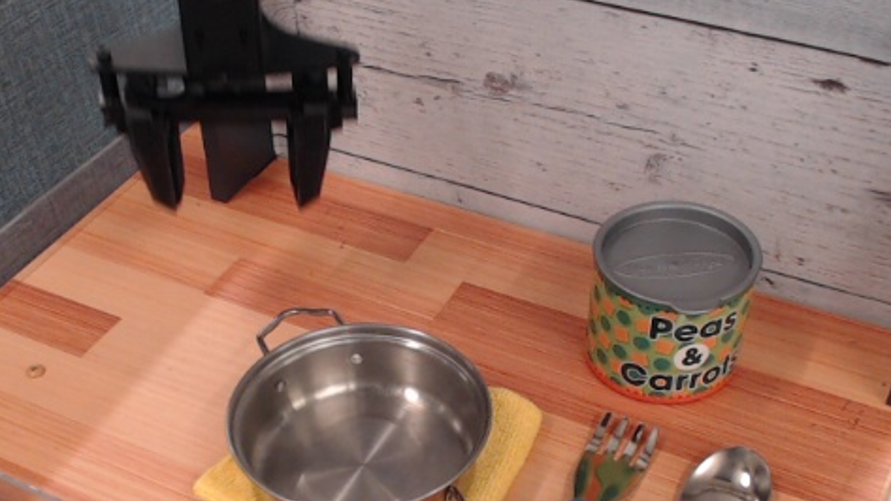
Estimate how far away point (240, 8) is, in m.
0.418
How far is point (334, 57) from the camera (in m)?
0.449
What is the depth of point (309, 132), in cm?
45.8
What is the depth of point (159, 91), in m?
0.458
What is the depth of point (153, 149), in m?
0.456
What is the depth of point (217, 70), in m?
0.436
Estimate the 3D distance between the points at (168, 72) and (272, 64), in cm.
3.9
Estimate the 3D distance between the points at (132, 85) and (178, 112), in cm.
2.0
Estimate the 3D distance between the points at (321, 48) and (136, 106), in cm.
7.6
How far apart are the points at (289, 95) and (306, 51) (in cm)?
2.0
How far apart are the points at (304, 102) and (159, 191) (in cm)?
7.2
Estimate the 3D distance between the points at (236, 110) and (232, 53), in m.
0.030
